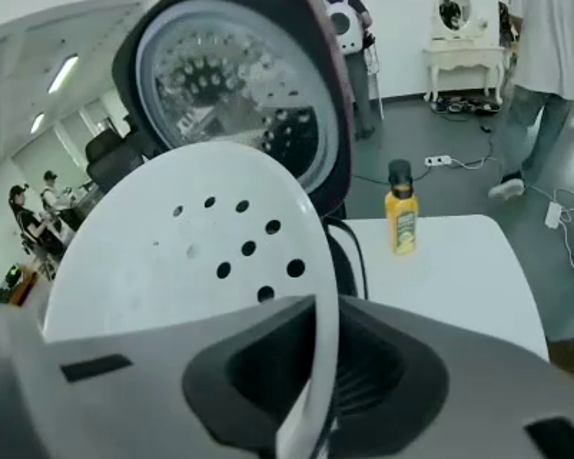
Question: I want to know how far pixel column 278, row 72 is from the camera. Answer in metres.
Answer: Pixel column 278, row 72 sits about 0.14 m away.

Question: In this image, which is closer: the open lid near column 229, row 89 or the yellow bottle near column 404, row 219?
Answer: The open lid is closest.

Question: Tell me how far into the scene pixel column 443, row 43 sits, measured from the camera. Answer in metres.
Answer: It's 1.61 m away.

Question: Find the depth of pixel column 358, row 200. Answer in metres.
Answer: Pixel column 358, row 200 sits about 1.58 m away.

